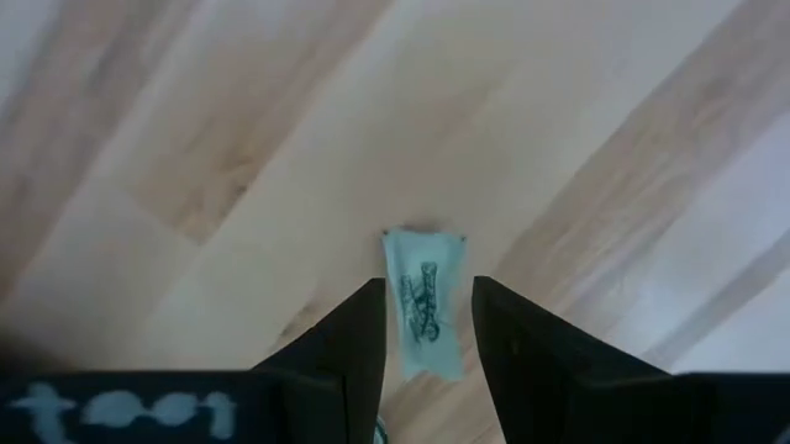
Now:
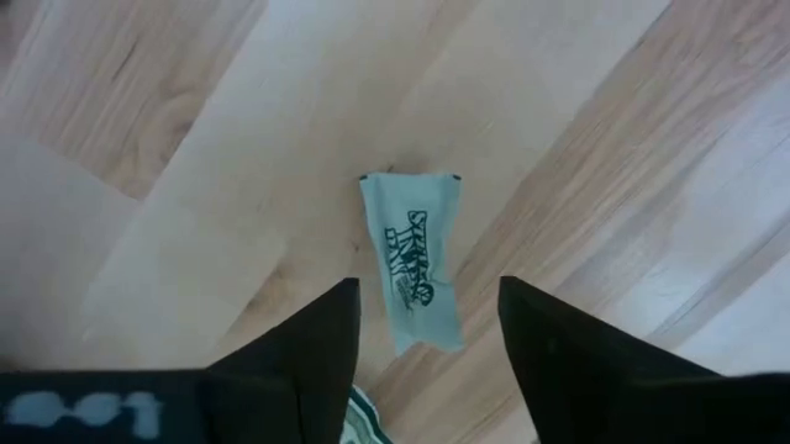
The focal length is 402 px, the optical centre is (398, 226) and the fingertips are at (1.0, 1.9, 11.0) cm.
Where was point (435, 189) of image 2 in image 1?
[443, 246]
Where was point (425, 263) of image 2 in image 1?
[433, 306]
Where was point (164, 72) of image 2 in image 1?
[230, 147]
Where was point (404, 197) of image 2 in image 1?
[418, 252]
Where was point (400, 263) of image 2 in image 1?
[413, 304]
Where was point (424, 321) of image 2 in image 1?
[430, 353]
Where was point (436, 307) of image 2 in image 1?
[441, 343]
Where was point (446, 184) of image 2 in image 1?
[452, 243]
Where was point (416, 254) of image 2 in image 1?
[426, 298]
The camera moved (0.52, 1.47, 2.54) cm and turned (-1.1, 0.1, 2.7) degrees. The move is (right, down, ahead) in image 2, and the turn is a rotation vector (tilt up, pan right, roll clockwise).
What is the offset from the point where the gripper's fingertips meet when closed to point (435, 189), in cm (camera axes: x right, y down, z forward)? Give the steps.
Same point in image 1: (443, 246)
Lens distortion: small
Corrected for the turn = (443, 246) rotated by (1.1, -0.1, -2.7) degrees = (443, 236)
Disparity in y = 236 − 189 = 47 px
Pixels from centre = 236 − 226 = 10 px
Depth = (focal length × move down − pixels from centre × move ahead) ÷ disparity = (402 × 1.47 − 10 × 2.54) ÷ 47 = (590.94 − 25.4) ÷ 47 = 565.54 ÷ 47 = 12.0 cm
Right of the camera = (x − centre x) × depth ÷ focal length = (435 − 398) × 12.0 ÷ 402 = 1.1 cm
Down from the camera = (y − centre y) × depth ÷ focal length = (189 − 226) × 12.0 ÷ 402 = -1.1 cm
Offset = (right, down, depth) − fingertips = (1.1, -1.1, 12.0) − (1.0, 1.9, 11.0) = (0.1, -3.0, 1.0) cm
Between the fingers? no
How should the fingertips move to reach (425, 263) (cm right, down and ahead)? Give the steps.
Same point in image 1: (433, 306)
Lens distortion: small
Corrected for the turn = (433, 306) rotated by (1.1, -0.1, -2.7) degrees = (436, 296)
Disparity in y = 296 − 263 = 33 px
Pixels from centre = 296 − 226 = 70 px
Depth = (focal length × move down − pixels from centre × move ahead) ÷ disparity = (402 × 1.47 − 70 × 2.54) ÷ 33 = (590.94 − 177.8) ÷ 33 = 413.14 ÷ 33 = 12.5 cm
Right of the camera = (x − centre x) × depth ÷ focal length = (425 − 398) × 12.5 ÷ 402 = 0.8 cm
Down from the camera = (y − centre y) × depth ÷ focal length = (263 − 226) × 12.5 ÷ 402 = 1.2 cm
Offset = (right, down, depth) − fingertips = (0.8, 1.2, 12.5) − (1.0, 1.9, 11.0) = (-0.2, -0.7, 1.5) cm
Between the fingers? no
